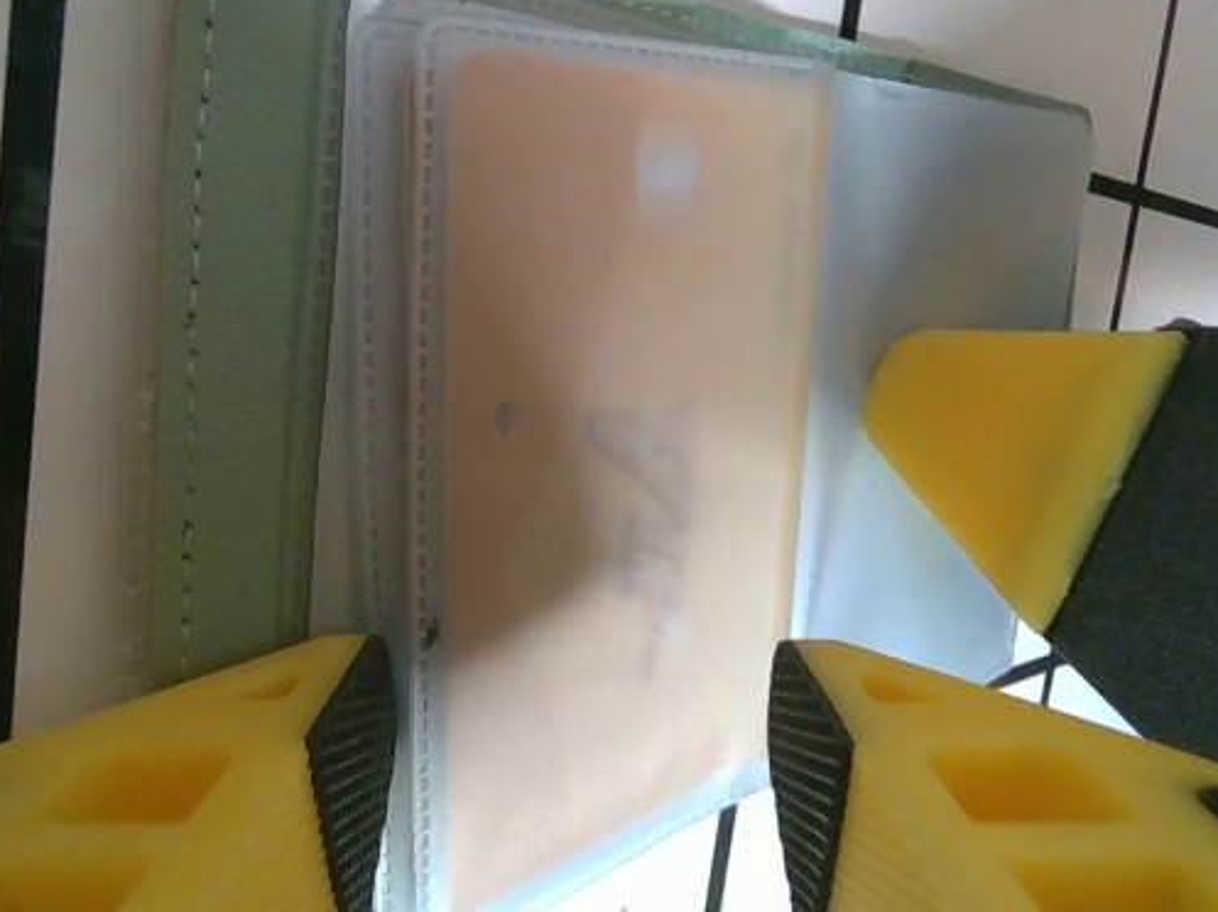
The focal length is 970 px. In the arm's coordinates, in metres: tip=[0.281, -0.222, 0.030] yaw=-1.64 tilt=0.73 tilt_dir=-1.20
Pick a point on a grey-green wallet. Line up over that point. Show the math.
Grey-green wallet: pixel (243, 275)
Where the gripper would land: (510, 635)
Gap right in the picture ≈ -0.024 m
Gap up in the picture ≈ 0.039 m
Picture right, in the arm's axes = (cos(yaw), sin(yaw)) = (cos(-1.64), sin(-1.64)) = (-0.069, -0.998)
Picture up, in the arm's axes = (-sin(yaw), cos(yaw)) = (0.998, -0.069)
Move = gap right × picture right + gap up × picture up = -0.024 × (-0.069, -0.998) + 0.039 × (0.998, -0.069) = (0.041, 0.021) m
New position = tip + move = (0.281, -0.222) + (0.041, 0.021) = (0.322, -0.201) m
Length of the move = √(0.041² + 0.021²) = 0.046 m
Lined up already (within 0.02 m)? 0.046 ≥ 0.02, so no
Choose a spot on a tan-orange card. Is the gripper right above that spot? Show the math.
Tan-orange card: pixel (623, 422)
Where the gripper would land: (510, 635)
Gap right in the picture ≈ 0.016 m
Gap up in the picture ≈ 0.021 m
Picture right, in the arm's axes = (cos(yaw), sin(yaw)) = (cos(-1.64), sin(-1.64)) = (-0.069, -0.998)
Picture up, in the arm's axes = (-sin(yaw), cos(yaw)) = (0.998, -0.069)
Move = gap right × picture right + gap up × picture up = 0.016 × (-0.069, -0.998) + 0.021 × (0.998, -0.069) = (0.020, -0.017) m
New position = tip + move = (0.281, -0.222) + (0.020, -0.017) = (0.301, -0.239) m
Length of the move = √(0.020² + (-0.017)²) = 0.026 m
Lined up (within 0.02 m)? 0.026 ≥ 0.02, so no
